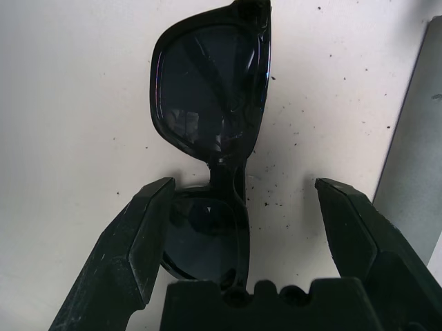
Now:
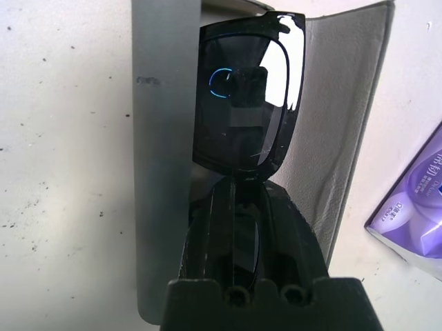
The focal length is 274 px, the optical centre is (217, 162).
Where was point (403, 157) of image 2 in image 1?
out of view
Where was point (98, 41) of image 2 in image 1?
[386, 65]
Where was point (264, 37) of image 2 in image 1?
moved
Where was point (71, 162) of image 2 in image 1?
[336, 159]
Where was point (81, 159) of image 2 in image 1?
[344, 158]
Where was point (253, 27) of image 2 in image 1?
moved
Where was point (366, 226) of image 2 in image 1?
out of view
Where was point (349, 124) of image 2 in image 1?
out of view
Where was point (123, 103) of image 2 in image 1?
[388, 115]
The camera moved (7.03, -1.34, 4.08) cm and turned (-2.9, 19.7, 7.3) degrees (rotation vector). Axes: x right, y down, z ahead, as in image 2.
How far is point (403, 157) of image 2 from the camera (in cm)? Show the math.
In image 1: out of view, so can't triangulate
Depth by eye ≈ 21.7 cm
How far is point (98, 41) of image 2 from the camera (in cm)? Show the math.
In image 1: (386, 65)
Lens distortion: small
Corrected for the turn = (386, 65) rotated by (2.9, -19.7, -7.3) degrees = (265, 49)
Disparity in x = 265 − 98 = 167 px
Pixels from centre = 265 − 217 = 48 px
Depth = (focal length × move right − pixels from centre × move ahead) ÷ disparity = (274 × 7.03 − 48 × 4.08) ÷ 167 = (1926.22 − 195.84) ÷ 167 = 1730.38 ÷ 167 = 10.4 cm
